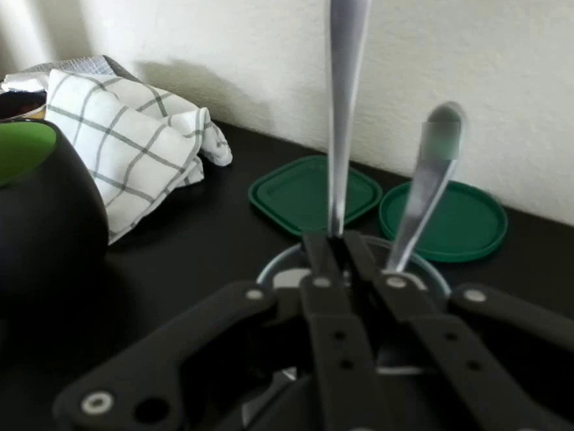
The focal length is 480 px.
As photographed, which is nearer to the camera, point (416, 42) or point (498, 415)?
point (498, 415)

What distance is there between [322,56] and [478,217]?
0.179 meters

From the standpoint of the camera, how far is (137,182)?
1.235 feet

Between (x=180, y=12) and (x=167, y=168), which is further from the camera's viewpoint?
(x=180, y=12)

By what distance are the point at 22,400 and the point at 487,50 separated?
1.189 feet

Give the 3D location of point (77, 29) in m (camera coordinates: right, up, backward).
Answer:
(-0.269, 0.239, -0.587)

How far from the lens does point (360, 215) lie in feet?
1.216

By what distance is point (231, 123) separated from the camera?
51.5 centimetres

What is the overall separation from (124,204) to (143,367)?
300 mm

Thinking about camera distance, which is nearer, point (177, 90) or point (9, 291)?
point (9, 291)

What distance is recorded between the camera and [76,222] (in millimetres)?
280

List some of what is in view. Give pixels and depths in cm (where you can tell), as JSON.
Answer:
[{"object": "fork", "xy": [345, 93]}, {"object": "clear glass cup", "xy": [434, 276]}, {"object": "dark mug", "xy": [12, 217], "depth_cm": 24.8}, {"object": "wall", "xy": [538, 73], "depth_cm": 31.8}, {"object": "checked cloth", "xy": [129, 139], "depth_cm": 38.9}]

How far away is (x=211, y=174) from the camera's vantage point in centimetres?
43.4

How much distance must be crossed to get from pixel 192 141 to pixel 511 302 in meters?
0.323

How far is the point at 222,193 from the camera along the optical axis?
16.17 inches

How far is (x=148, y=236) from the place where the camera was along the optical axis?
1.214ft

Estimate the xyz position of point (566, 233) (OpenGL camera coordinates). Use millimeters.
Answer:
(193, -13, -351)

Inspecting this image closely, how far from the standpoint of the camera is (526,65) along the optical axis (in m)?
0.319
